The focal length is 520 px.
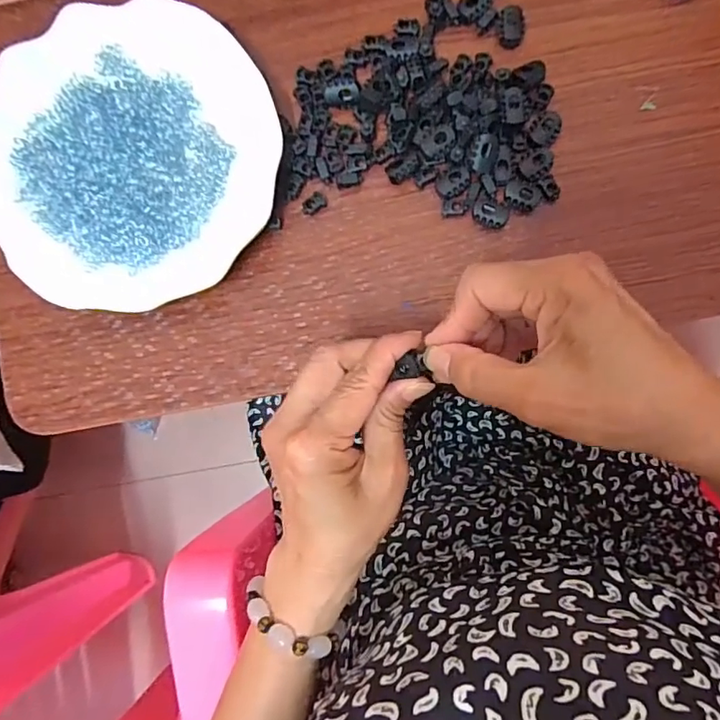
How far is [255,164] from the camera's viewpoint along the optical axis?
1.081ft

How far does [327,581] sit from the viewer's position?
26.2 cm

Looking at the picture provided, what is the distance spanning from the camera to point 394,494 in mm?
257

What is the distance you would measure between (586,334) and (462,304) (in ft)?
0.188

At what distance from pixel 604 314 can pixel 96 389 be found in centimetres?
30.7

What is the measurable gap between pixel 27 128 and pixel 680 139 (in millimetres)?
400

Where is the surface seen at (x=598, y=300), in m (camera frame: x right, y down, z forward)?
(0.095, -0.023, 0.201)

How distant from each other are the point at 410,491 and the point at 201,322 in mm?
214

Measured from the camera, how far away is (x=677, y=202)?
0.311m

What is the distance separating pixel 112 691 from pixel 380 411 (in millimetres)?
881

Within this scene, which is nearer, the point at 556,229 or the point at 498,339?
the point at 498,339

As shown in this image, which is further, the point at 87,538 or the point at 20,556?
the point at 87,538

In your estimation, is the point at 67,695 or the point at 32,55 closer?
the point at 32,55

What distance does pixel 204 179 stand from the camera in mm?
335

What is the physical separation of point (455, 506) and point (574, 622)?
0.171 m

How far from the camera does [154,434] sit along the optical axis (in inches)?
34.31

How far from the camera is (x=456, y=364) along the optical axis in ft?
0.770

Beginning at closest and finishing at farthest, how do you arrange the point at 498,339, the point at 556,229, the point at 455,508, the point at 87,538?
1. the point at 498,339
2. the point at 556,229
3. the point at 455,508
4. the point at 87,538

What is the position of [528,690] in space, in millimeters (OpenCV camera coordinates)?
(62, 122, 185)

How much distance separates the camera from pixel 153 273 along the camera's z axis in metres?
0.330

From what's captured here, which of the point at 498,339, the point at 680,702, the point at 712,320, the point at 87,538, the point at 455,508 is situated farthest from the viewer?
the point at 87,538

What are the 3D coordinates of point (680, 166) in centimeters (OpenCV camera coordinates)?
(19.8, -11.9, 31.1)

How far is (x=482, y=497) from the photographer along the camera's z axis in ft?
1.301
